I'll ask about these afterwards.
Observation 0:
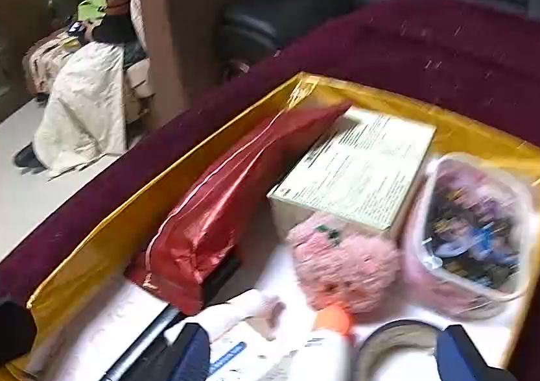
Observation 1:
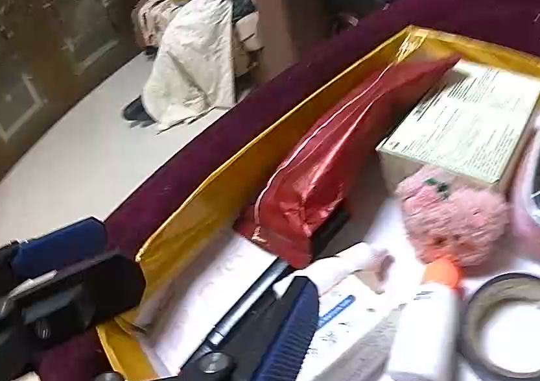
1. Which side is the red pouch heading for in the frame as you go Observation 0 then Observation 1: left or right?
Right
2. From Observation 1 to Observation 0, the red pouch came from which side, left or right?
Right
